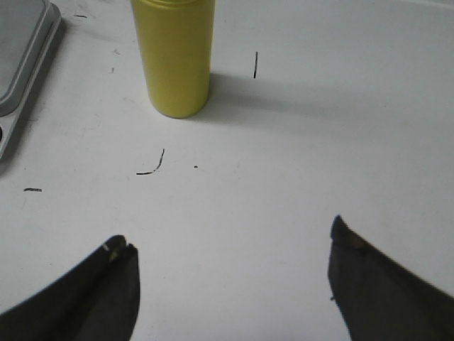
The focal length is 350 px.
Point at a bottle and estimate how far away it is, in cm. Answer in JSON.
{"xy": [174, 28], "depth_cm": 25.4}
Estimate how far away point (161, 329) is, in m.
0.282
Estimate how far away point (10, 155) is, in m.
0.330
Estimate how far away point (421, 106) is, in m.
0.396
